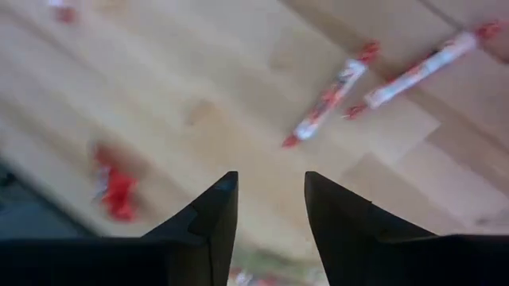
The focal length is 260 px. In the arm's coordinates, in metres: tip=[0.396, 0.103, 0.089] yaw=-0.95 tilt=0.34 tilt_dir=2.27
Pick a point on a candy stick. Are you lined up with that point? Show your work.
Candy stick: pixel (332, 95)
Where the gripper would land: (309, 122)
Error right in the picture ≈ 0.015 m
Error up in the picture ≈ 0.020 m
Picture right, in the arm's axes = (cos(yaw), sin(yaw)) = (cos(-0.95), sin(-0.95)) = (0.582, -0.813)
Picture up, in the arm's axes = (-sin(yaw), cos(yaw)) = (0.813, 0.582)
Move = error right · picture right + error up · picture up = 0.015 · (0.582, -0.813) + 0.020 · (0.813, 0.582) = (0.025, -0.001) m
Target = tip + move = (0.396, 0.103) + (0.025, -0.001) = (0.421, 0.102) m
Length of the move = √(0.025² + (-0.001)²) = 0.025 m
Lined up (within 0.02 m)? 0.025 ≥ 0.02, so no
